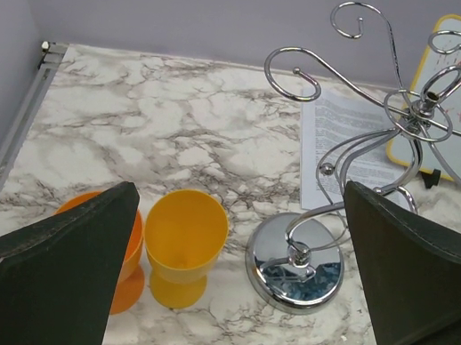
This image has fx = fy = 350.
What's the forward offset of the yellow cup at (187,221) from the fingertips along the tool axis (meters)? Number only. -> 0.104
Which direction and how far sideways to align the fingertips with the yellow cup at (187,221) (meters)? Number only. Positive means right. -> -0.071
